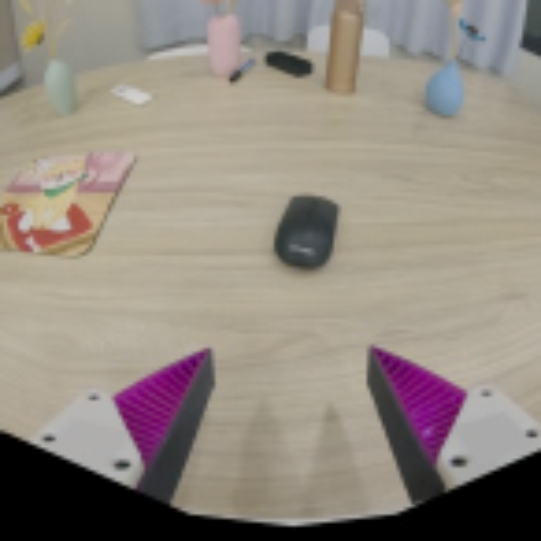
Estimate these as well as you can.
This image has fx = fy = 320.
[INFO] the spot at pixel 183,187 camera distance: 407 mm
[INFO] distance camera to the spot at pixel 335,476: 217 mm
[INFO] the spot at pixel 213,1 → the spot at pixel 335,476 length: 756 mm
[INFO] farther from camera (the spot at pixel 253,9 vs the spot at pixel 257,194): The spot at pixel 253,9
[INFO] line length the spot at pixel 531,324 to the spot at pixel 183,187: 473 mm
